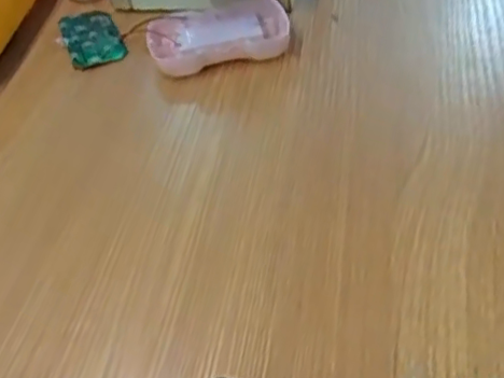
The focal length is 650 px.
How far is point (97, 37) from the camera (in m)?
0.445
